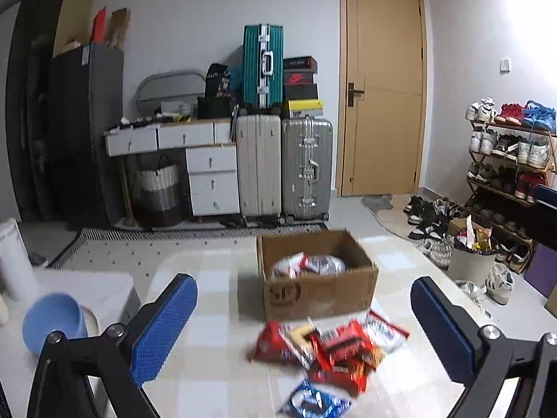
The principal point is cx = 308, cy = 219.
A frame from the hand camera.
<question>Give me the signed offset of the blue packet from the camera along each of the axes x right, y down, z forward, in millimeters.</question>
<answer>(15, 314, 321)</answer>
